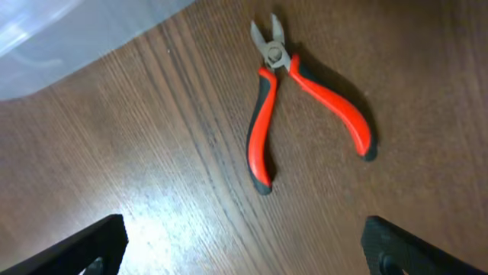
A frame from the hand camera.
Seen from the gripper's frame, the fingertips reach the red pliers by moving 17mm to the right, 57mm up and 84mm forward.
